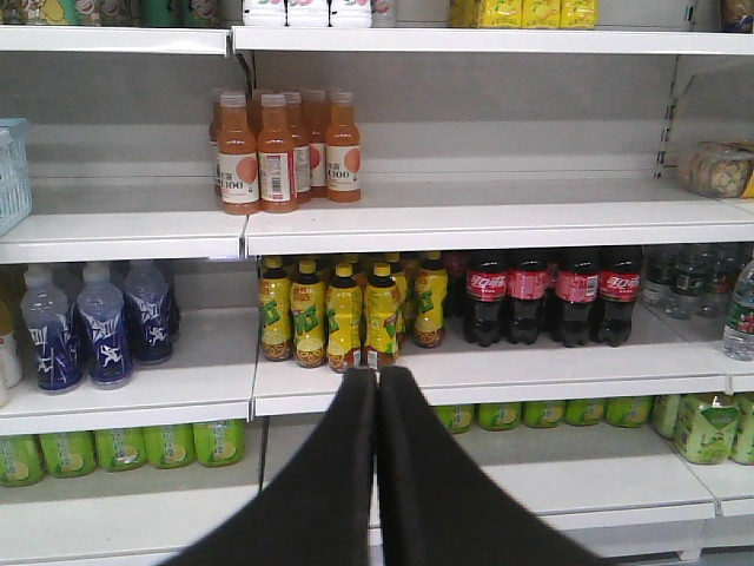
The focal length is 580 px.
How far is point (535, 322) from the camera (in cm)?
117.5
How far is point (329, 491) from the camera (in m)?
0.073
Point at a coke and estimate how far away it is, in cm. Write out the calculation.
Location: (610, 313)
Edge pixels: (599, 292), (636, 298)
Size in pixels = √((636 − 599)² + (298 − 292)²) = 37 px
Actual size ≈ 7.3 cm
Depth = focal length × actual size / size in pixels = 580 × 7.3 / 37 = 114.4 cm
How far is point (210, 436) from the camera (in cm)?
118.9
